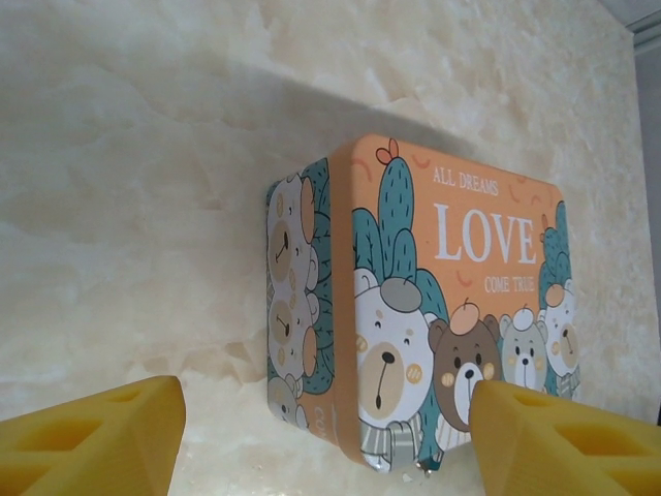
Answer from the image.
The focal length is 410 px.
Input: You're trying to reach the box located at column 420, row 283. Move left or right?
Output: right
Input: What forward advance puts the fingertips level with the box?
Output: 3.0 inches
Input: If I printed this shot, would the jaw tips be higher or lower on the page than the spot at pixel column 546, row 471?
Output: higher
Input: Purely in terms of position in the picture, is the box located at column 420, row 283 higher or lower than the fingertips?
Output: higher
